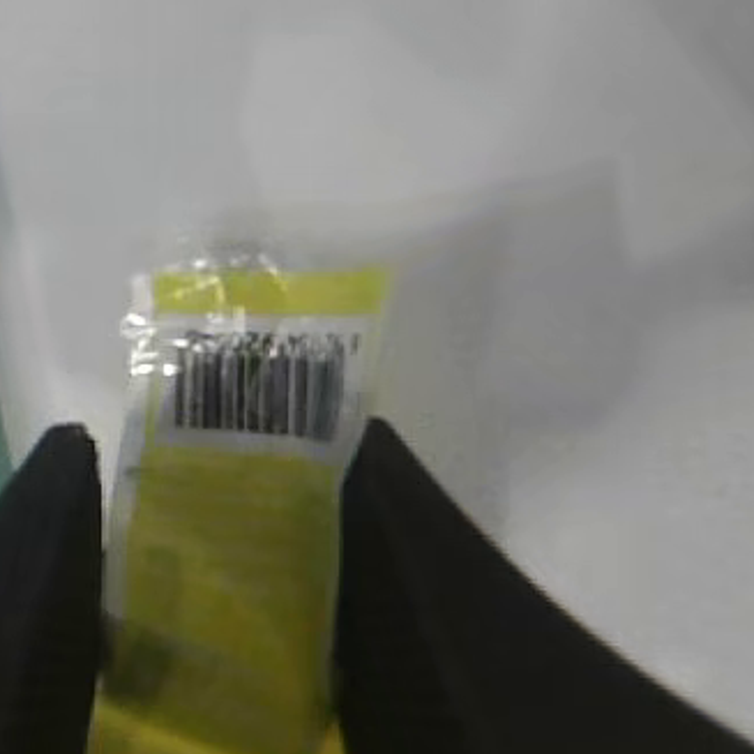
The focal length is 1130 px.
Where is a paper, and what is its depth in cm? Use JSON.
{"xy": [238, 506], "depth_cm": 10.7}
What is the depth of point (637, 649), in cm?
14.3
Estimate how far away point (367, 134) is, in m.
0.137
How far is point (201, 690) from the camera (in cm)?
10.0
